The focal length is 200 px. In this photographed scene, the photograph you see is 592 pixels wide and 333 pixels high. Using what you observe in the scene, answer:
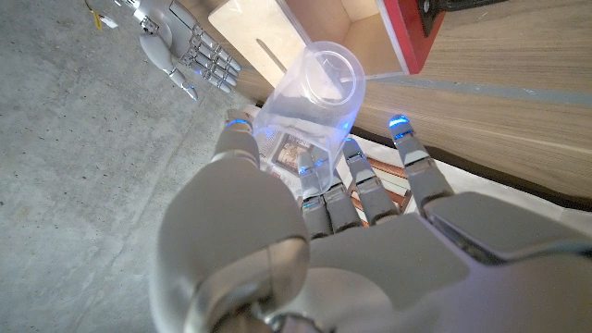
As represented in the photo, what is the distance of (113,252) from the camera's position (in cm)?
87.1

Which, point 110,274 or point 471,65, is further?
point 110,274

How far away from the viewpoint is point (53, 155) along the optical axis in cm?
66.7

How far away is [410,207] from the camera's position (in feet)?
1.495

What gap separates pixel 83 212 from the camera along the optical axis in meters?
0.762

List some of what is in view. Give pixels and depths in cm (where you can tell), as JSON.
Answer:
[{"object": "measuring cup", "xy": [311, 95]}, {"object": "open drawer", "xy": [363, 37], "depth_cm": 24.6}]

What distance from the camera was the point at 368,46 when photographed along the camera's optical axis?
0.234 metres

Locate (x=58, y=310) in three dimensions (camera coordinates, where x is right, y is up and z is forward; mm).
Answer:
(-941, -485, 811)

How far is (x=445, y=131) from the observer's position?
39.8 cm

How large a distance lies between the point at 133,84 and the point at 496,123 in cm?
102.2

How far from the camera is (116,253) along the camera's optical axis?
881mm

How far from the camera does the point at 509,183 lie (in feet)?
1.368

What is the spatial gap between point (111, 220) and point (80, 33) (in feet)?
1.991

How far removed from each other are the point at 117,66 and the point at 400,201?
0.971 metres

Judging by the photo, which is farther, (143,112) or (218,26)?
(143,112)

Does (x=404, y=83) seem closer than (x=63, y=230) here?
Yes

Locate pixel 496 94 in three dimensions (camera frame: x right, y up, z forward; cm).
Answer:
(26.4, 10.0, 27.2)

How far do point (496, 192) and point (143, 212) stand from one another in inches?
46.40
